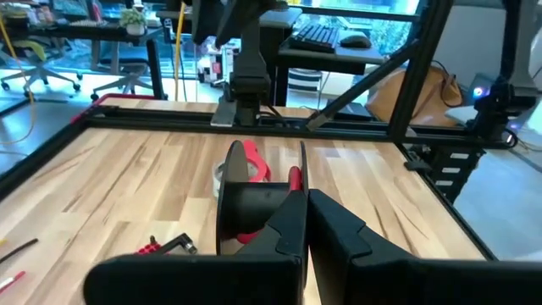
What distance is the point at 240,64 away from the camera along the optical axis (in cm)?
57.5

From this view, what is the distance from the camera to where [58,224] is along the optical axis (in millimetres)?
387

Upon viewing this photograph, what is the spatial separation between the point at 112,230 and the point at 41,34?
6.346ft

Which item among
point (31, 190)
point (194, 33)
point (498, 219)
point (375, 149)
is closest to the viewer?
point (194, 33)

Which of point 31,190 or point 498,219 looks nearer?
point 31,190

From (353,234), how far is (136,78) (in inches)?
121.83

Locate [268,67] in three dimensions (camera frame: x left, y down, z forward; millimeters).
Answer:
(19, -303, 944)

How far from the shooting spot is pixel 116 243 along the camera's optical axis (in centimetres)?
36.6

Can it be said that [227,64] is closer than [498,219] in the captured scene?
No

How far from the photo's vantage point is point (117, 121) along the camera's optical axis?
627 mm

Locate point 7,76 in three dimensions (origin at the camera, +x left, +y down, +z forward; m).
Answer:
(2.780, -0.821, 2.835)

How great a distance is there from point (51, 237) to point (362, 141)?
1.997 ft

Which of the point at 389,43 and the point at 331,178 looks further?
the point at 389,43

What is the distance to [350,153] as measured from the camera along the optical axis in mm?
608

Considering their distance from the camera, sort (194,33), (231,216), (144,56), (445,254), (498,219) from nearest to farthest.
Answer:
(231,216), (194,33), (445,254), (498,219), (144,56)

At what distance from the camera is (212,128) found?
0.635 m

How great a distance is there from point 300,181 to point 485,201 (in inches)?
82.48

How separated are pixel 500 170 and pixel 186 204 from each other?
2460 millimetres

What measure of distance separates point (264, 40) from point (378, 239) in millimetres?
921

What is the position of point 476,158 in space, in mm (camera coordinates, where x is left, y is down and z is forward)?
(-511, 7, 684)

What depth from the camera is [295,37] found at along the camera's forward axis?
900mm

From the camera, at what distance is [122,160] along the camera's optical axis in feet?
1.727

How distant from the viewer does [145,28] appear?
1.723 m
